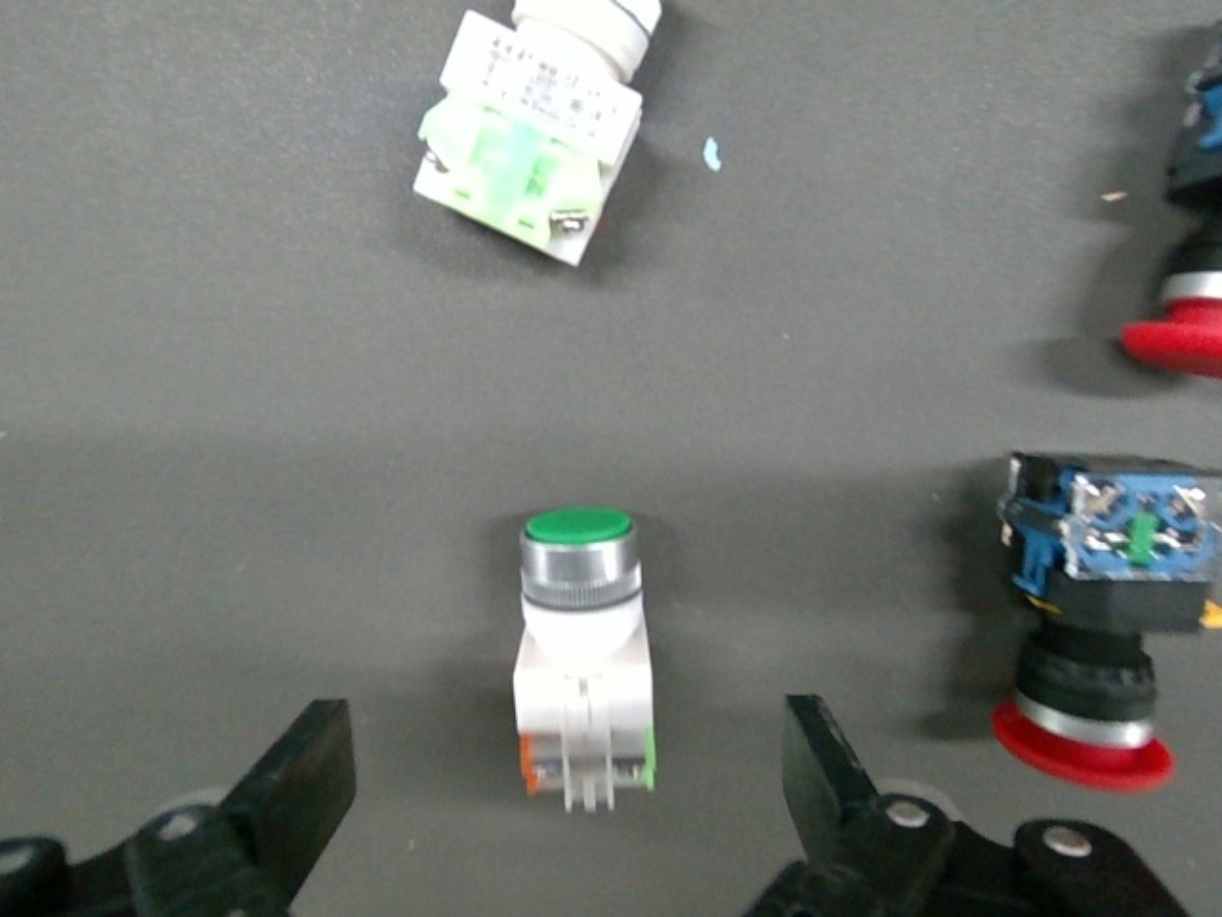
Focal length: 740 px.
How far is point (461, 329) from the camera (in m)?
0.177
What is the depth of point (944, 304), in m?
0.178
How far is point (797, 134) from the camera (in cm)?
16.9
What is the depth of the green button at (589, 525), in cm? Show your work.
Real size ~ 2.4 cm
Opposite edges: (527, 525), (631, 525)
Size in pixels = 631 - 527 = 104 px
Distance = focal length * real size / size in pixels = 740 * 2.4 / 104 = 17.1 cm
